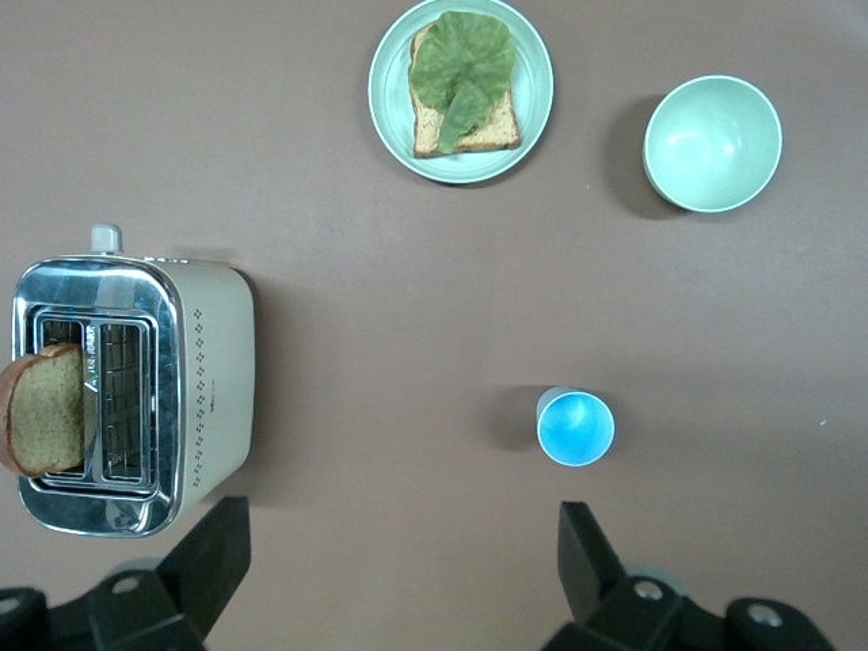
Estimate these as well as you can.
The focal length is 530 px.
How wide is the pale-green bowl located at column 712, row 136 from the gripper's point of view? 13.6 cm
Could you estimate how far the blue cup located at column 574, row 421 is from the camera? 59.1 cm
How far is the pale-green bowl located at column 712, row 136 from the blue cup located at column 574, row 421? 34.5 cm
